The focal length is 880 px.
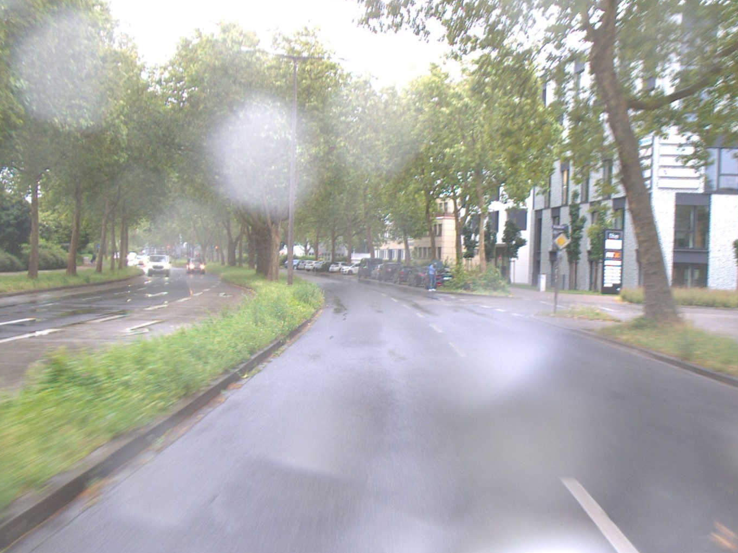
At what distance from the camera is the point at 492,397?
402 inches

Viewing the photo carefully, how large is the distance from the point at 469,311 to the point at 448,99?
86.7ft

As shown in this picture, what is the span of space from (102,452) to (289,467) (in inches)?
55.7

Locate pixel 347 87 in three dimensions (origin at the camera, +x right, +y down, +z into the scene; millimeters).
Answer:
(-1230, -10741, 52226)

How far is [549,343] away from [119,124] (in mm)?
32340

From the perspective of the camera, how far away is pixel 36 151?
4440cm

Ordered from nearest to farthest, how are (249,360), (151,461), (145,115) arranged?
(151,461)
(249,360)
(145,115)

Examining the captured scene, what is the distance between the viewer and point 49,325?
21.1 metres

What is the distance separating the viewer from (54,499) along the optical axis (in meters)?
5.55

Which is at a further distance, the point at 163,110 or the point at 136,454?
the point at 163,110

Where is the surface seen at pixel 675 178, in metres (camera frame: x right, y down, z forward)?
(19.64, -6.01, 55.07)

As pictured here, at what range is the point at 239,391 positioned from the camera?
10811mm

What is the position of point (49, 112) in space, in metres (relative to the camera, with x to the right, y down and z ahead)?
(-15.58, -7.67, 43.83)

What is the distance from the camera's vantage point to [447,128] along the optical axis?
51910mm

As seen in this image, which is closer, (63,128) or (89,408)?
(89,408)

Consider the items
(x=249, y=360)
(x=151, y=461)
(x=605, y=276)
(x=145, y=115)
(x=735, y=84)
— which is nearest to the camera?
(x=151, y=461)

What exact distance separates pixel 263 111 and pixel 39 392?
145ft

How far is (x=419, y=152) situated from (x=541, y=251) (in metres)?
19.3

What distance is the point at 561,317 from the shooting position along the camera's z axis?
26382 millimetres

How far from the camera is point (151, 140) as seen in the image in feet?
163

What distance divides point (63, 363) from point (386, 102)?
4651 centimetres

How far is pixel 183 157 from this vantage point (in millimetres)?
60448

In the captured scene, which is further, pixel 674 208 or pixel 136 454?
pixel 674 208
